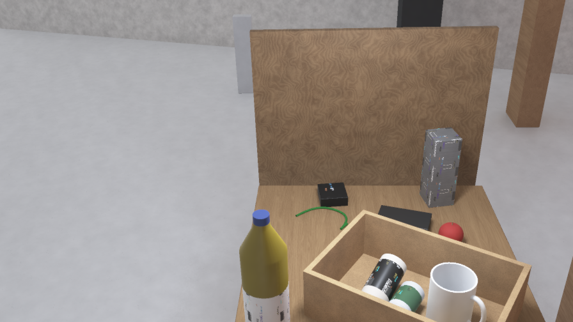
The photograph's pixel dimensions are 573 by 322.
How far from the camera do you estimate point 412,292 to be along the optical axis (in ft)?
3.920

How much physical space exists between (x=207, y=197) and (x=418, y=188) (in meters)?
1.452

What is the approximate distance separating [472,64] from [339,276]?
0.709m

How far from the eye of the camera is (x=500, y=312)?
1.209m

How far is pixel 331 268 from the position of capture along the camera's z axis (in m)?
1.253

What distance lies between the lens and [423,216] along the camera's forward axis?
146.7 cm

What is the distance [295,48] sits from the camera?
1.578 metres

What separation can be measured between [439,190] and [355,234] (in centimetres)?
33.9

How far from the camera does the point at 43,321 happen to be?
2156 millimetres

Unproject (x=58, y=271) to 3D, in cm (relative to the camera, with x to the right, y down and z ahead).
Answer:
(-95.3, 46.4, 240.6)

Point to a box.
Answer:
[332, 195]

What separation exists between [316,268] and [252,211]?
62.19 inches

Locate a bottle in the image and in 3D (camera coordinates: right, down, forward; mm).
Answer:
(265, 272), at (-38, 198, 1019)

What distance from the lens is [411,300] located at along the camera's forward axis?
1.179m

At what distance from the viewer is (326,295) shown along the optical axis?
1.156m

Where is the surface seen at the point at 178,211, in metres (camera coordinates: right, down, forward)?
(-0.522, 0.242, 2.773)

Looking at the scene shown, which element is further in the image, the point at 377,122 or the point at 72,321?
the point at 72,321

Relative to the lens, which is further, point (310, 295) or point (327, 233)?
point (327, 233)
